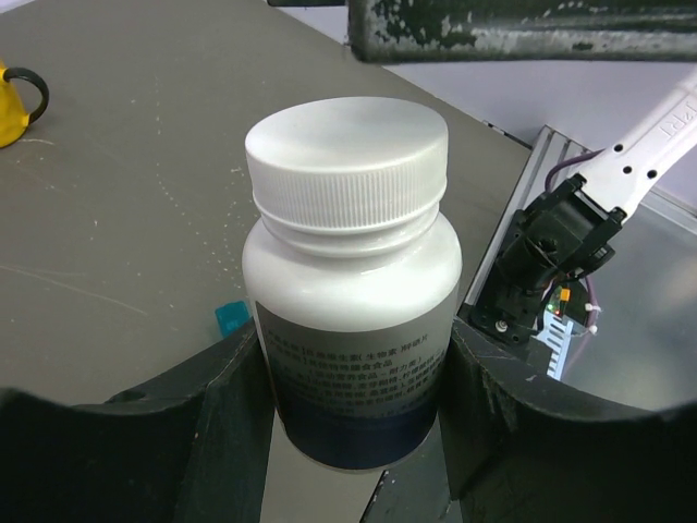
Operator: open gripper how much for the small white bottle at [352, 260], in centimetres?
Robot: 4.4
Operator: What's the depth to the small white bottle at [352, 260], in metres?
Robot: 0.078
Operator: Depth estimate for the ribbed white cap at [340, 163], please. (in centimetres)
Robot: 6.8
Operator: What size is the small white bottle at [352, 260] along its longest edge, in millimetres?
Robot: 91
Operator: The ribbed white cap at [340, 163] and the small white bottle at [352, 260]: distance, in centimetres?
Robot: 1.9
